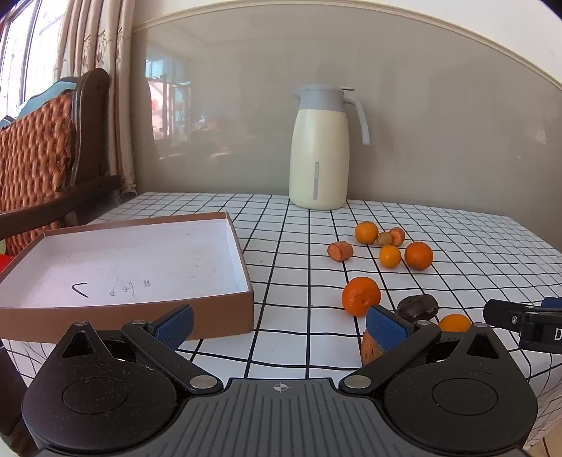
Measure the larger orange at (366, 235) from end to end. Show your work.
Real size ≈ 3.5 cm
Edges: (366, 221), (366, 244)
Apparent size = 244 − 221 = 23 px
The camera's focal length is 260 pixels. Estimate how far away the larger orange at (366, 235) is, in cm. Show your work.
Depth = focal length × real size ÷ apparent size = 260 × 3.5 ÷ 23 = 39.6 cm
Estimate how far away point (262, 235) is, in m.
0.42
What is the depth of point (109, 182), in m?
0.60
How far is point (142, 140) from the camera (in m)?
0.66
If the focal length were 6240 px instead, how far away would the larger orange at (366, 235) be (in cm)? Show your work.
Depth = focal length × real size ÷ apparent size = 6240 × 3.5 ÷ 23 = 949.6 cm
